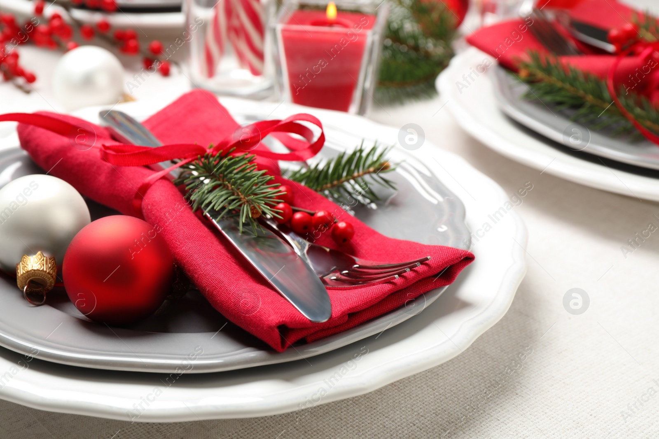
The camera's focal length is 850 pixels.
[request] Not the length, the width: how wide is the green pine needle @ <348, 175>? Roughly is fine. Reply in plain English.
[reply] Approximately 32 mm.
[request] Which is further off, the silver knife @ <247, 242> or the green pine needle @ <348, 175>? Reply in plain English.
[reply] The farther one is the green pine needle.
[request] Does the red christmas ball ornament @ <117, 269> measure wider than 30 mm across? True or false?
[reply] True
